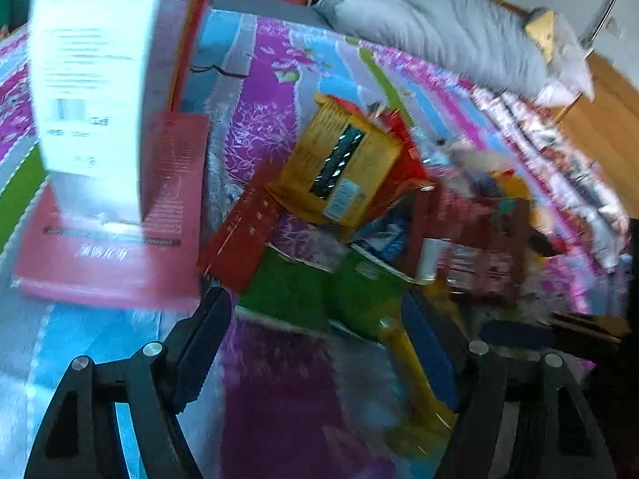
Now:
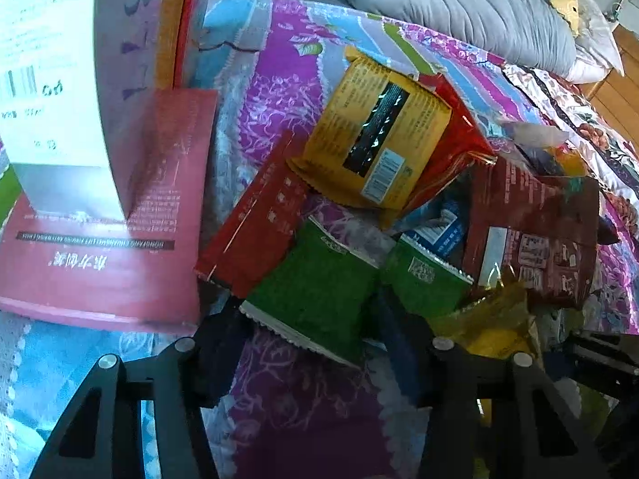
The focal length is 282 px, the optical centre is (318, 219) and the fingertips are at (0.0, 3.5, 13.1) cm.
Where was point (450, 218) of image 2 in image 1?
[394, 231]
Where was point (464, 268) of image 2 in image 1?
[404, 270]
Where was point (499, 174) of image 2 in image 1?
[436, 197]
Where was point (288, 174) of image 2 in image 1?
[266, 197]
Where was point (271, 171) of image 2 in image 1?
[252, 194]
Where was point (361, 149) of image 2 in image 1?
[324, 178]
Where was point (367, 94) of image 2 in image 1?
[331, 134]
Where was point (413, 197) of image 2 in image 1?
[365, 216]
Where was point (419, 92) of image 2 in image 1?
[373, 132]
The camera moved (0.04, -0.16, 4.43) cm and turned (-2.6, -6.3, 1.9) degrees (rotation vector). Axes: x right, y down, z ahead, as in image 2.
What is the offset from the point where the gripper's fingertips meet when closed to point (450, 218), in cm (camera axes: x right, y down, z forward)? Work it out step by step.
Match in image 1: (394, 231)
Lens distortion: too large to triangulate
Estimated depth: about 15.4 cm
Right of the camera: about 7.8 cm
Down from the camera: about 0.0 cm
Offset = (right, down, depth) - fingertips = (7.8, 0.0, 15.4) - (0.0, 3.5, 13.1) = (7.8, -3.5, 2.3) cm
If I closed now, would that point be between the fingertips? no
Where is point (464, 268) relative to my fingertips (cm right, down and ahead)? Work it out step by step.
Match in image 1: (404, 270)
Lens distortion: too large to triangulate
Estimated depth: about 13.7 cm
Right of the camera: about 7.9 cm
Down from the camera: about 2.7 cm
Offset = (right, down, depth) - fingertips = (7.9, 2.7, 13.7) - (0.0, 3.5, 13.1) = (7.9, -0.8, 0.6) cm
If I closed now, would that point be between the fingertips? no
